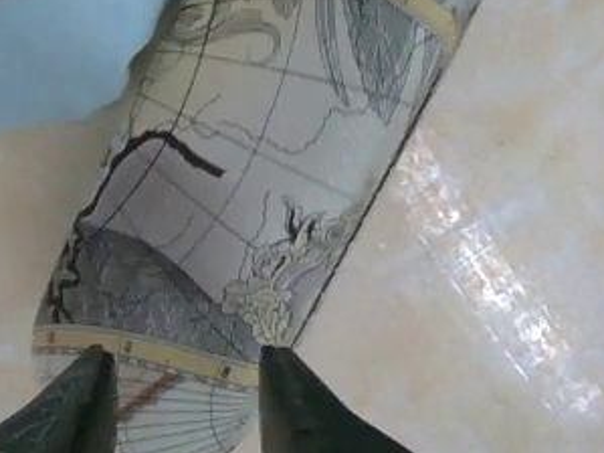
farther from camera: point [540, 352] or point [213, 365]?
point [540, 352]
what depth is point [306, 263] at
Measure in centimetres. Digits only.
17.3
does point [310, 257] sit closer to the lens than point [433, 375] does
yes
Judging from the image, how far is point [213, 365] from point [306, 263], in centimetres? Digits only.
3.0
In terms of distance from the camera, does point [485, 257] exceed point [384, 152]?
yes
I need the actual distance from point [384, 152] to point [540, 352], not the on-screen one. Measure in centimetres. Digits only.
8.3
